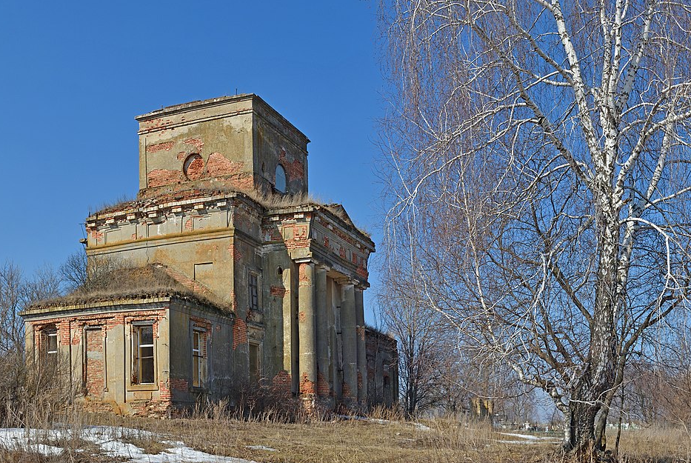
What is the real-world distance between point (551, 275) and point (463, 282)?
3.67 feet

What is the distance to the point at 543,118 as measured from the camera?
389 inches

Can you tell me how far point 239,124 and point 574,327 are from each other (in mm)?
21220

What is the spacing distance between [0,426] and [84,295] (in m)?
10.2

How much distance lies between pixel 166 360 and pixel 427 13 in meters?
15.3

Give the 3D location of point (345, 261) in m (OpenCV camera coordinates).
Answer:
(0.00, 1.23, 30.87)

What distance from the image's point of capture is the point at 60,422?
1246 centimetres

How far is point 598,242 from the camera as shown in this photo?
9190mm

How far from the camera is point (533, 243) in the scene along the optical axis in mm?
9891

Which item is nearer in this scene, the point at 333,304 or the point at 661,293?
the point at 661,293

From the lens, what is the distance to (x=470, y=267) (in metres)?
9.81

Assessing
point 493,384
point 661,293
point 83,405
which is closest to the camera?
point 661,293

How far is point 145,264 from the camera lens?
2636cm

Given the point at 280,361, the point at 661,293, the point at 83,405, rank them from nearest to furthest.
the point at 661,293 < the point at 83,405 < the point at 280,361

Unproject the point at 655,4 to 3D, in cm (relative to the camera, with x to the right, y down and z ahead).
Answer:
(381, -279, 940)

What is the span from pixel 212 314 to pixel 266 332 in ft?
11.8

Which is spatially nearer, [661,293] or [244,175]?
[661,293]

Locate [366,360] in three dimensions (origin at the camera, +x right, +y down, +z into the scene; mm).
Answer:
(907, 5649, 33288)

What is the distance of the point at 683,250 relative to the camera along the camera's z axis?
858 cm

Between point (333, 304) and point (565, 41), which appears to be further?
point (333, 304)

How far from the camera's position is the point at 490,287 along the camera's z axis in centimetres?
980

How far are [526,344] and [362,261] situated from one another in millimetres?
23650

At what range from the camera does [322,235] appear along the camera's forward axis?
94.3 feet
